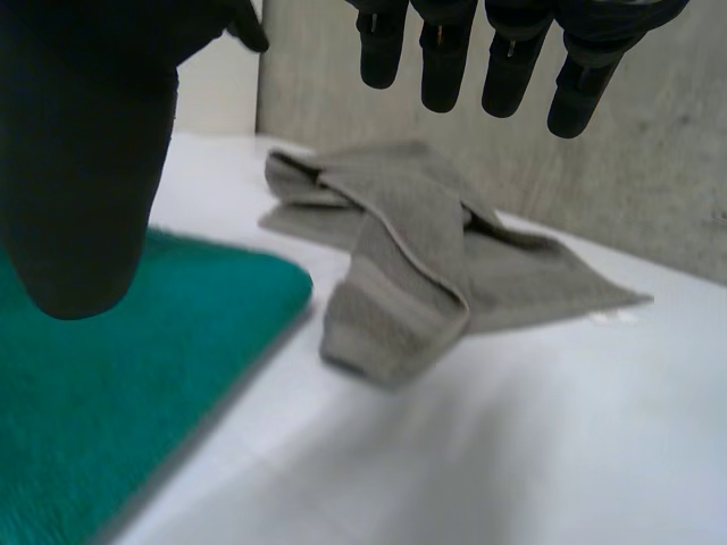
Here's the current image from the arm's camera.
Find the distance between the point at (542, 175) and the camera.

~23.6 inches

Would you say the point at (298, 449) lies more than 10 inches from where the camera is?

no

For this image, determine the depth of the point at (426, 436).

~8.7 inches

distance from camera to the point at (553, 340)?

~12.7 inches

